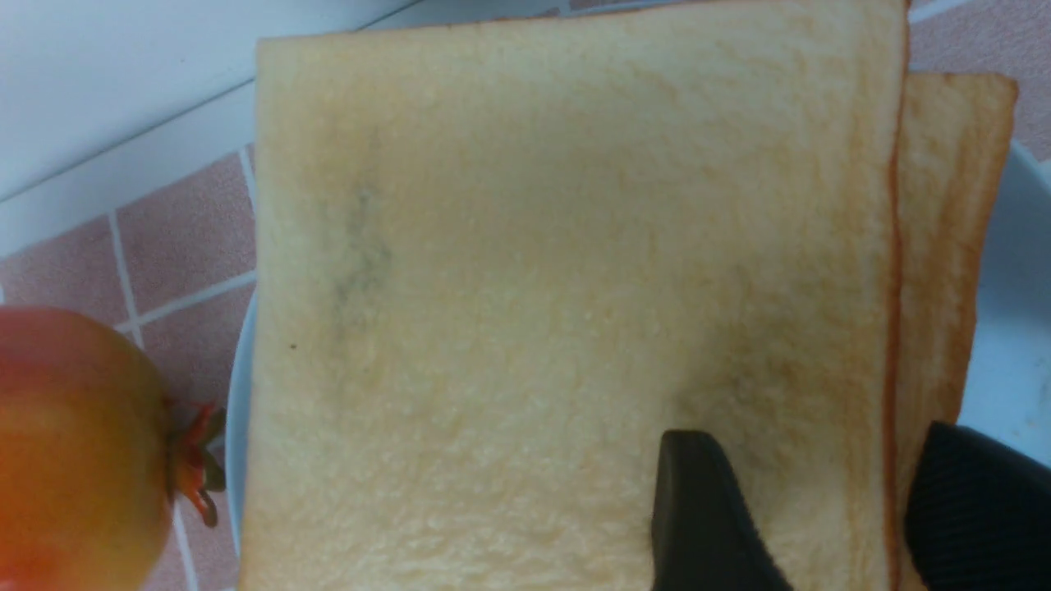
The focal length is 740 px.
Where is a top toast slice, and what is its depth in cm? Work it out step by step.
Position in the image: (534, 286)
Edges: (259, 296), (898, 294)
Size in the image = sqrt((898 - 259)^2 + (296 - 294)^2) = 639 px
Physical size ≈ 10.8 cm
Distance = focal length * physical size / size in the image = 740 * 10.8 / 639 = 12.5 cm
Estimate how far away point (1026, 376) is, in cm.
14.3
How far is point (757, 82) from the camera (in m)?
0.115
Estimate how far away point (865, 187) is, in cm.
11.0
